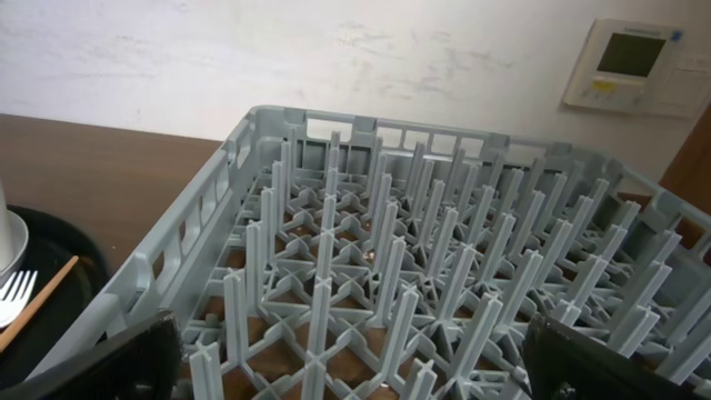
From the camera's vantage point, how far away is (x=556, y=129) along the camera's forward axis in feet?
1.95

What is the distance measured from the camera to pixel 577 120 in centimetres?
58.5

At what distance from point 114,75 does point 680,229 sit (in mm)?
792

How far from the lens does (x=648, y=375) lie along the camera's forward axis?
0.06 metres

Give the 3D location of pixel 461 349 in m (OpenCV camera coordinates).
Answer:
(0.077, 0.106, 0.253)

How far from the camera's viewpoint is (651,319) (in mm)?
271

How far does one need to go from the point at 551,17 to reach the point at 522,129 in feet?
0.55

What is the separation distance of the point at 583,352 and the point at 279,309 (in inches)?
9.87

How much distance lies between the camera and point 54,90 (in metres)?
0.58

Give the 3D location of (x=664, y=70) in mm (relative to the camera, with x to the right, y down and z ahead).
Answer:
(471, -194, 538)

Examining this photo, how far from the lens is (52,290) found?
29.1 centimetres

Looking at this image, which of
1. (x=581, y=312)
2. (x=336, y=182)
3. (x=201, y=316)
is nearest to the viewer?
(x=201, y=316)

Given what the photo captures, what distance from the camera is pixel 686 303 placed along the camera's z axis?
1.110ft

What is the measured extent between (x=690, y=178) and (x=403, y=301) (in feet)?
2.17

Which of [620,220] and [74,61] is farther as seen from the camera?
[74,61]

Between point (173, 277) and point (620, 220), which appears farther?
point (620, 220)

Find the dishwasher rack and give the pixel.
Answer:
(378,279)

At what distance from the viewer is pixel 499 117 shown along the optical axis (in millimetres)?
587
